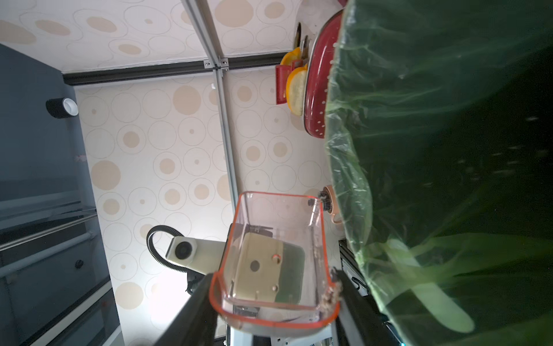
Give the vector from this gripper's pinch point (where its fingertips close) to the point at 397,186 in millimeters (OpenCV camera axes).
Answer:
(107, -39, 77)

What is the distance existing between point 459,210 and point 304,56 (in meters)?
0.337

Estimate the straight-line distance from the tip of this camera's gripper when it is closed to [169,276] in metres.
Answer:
0.869

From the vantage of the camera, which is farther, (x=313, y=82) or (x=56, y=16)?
(x=56, y=16)

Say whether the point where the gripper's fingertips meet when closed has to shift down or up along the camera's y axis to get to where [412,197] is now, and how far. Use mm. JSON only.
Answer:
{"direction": "up", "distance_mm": 30}

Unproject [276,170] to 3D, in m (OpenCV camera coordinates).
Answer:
(0.003, -0.006, 0.798)

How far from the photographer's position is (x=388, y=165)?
6.87 inches

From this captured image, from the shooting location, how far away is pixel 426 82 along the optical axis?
0.159 metres

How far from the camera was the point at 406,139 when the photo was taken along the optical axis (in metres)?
0.177

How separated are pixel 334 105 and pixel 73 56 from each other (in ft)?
2.778

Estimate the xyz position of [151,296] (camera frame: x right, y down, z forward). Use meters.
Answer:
(-0.494, 0.463, 0.771)

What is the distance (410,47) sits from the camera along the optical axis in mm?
140

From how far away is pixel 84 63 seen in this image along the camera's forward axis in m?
0.633

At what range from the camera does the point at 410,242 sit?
150mm

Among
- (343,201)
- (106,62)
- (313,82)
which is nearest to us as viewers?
(343,201)

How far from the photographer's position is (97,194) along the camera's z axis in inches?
28.81

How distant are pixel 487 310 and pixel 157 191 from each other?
2.844ft

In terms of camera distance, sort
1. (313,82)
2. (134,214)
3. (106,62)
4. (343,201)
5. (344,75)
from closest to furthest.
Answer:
(344,75) < (343,201) < (313,82) < (106,62) < (134,214)

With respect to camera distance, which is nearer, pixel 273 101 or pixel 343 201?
pixel 343 201

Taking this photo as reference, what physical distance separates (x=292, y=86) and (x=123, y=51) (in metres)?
0.590

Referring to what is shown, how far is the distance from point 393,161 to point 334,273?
128mm

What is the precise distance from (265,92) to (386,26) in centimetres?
69.0

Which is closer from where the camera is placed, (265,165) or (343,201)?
(343,201)

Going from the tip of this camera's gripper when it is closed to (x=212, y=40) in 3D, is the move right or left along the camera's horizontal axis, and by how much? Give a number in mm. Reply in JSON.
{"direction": "left", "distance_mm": 195}

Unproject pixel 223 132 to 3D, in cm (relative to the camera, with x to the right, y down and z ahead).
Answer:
(-20.0, -14.1, 74.7)

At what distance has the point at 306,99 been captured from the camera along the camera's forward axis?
392 millimetres

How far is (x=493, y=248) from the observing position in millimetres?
130
